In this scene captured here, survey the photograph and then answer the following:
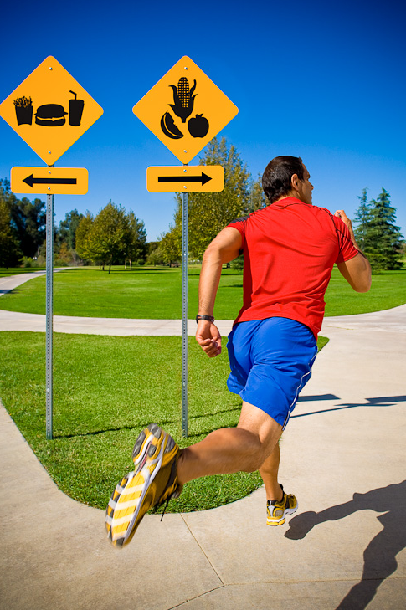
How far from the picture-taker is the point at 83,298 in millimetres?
21174

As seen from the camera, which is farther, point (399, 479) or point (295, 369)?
point (399, 479)

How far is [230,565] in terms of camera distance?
237 centimetres

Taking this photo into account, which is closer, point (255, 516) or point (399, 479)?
point (255, 516)

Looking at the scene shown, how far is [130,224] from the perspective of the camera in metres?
64.0

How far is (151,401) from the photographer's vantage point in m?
5.50

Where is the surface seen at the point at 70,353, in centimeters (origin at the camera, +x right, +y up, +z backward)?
(-232, -85, -834)

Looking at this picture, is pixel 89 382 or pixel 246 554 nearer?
pixel 246 554

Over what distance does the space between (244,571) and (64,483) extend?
1.52 m

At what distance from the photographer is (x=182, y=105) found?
3.91 metres

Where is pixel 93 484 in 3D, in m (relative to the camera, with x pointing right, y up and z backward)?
(-0.75, -1.23, -3.28)

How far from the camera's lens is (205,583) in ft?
7.29

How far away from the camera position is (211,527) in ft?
8.99

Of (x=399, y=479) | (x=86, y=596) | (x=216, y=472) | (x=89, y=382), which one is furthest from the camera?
(x=89, y=382)

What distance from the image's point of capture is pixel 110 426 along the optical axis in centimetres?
460

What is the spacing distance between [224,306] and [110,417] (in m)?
12.8

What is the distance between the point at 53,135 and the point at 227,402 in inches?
135

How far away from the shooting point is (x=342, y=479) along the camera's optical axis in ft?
11.1

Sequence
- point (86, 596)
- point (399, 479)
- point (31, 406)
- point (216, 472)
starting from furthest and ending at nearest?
1. point (31, 406)
2. point (399, 479)
3. point (86, 596)
4. point (216, 472)

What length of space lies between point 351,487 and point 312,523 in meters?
0.60

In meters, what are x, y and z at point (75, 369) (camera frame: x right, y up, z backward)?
(-1.90, -0.96, -7.11)

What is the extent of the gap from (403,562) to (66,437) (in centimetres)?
291

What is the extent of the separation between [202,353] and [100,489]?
18.7ft
